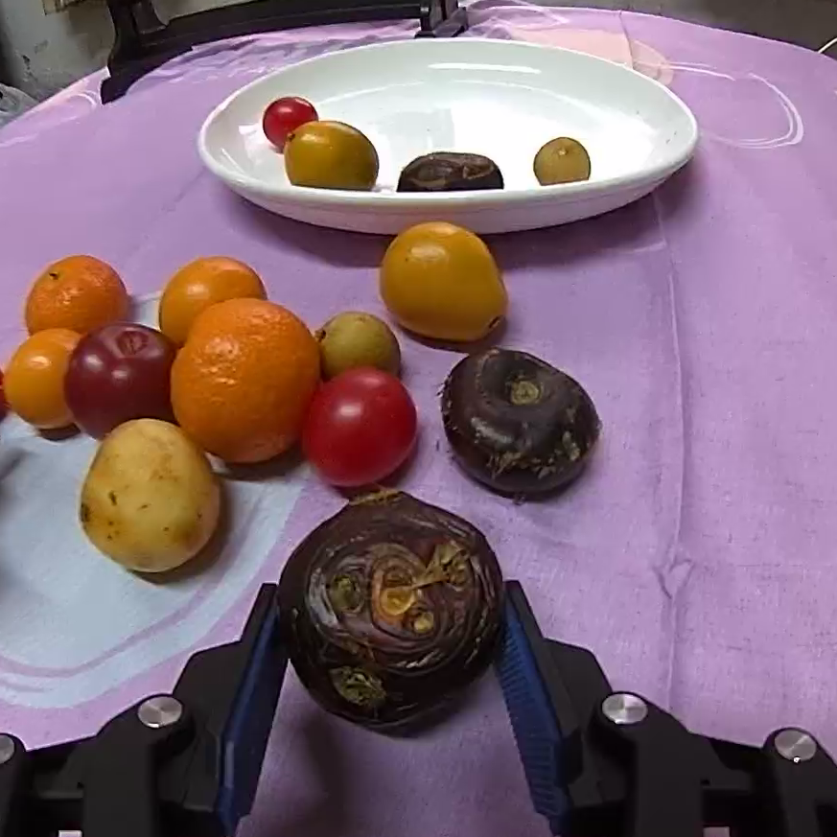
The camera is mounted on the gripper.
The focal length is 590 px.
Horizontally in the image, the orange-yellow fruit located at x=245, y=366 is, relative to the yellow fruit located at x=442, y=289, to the left.
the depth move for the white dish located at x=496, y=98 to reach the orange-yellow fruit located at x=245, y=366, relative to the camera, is closer
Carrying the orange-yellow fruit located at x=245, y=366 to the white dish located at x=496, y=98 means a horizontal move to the right in the frame.
